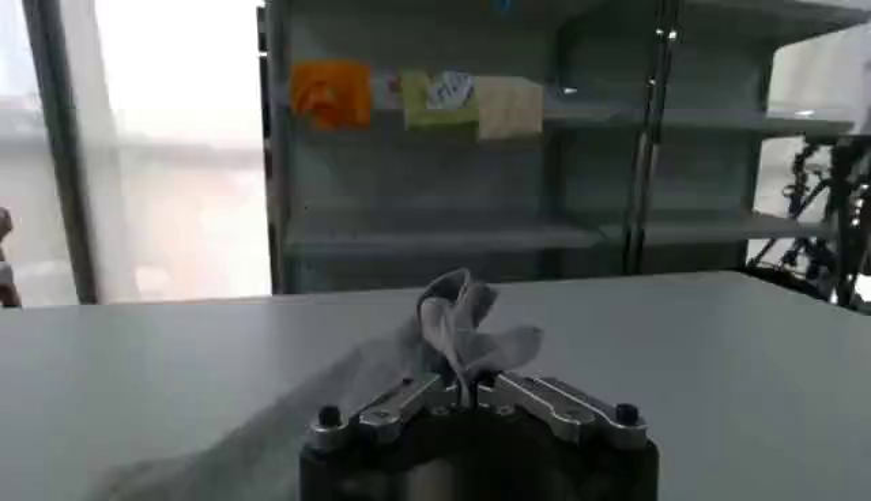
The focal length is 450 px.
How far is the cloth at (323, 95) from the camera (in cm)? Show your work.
Real size ≈ 18.0 cm
Opposite edges: (291, 95), (370, 95)
Size in the image = 370 - 291 = 79 px
Depth = focal length × real size / size in the image = 450 × 18.0 / 79 = 102.5 cm
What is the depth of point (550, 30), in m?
1.522
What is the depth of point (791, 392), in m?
0.412
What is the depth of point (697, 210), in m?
1.836
